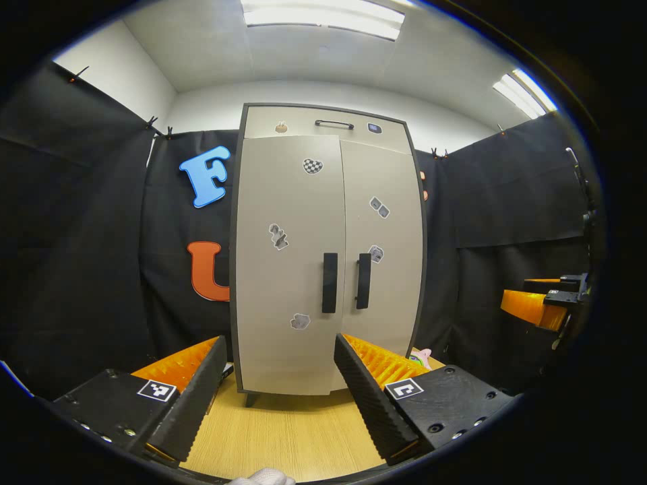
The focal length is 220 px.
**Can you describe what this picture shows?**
A wide fisheye view from a gripper with orange-padded jaws shows a closed two-door piece of furniture with stickers, standing on a wooden surface in front of black curtains.

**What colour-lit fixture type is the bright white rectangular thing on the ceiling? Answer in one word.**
Light

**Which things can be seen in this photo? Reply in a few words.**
Cabinet, stickers, foam-like letters, black curtains, gripper jaws, ceiling lights

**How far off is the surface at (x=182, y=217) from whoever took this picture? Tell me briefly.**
Looks like 901 mm.

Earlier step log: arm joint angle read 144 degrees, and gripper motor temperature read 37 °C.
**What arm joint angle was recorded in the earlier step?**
The arm joint angle was recorded as 144 degrees.

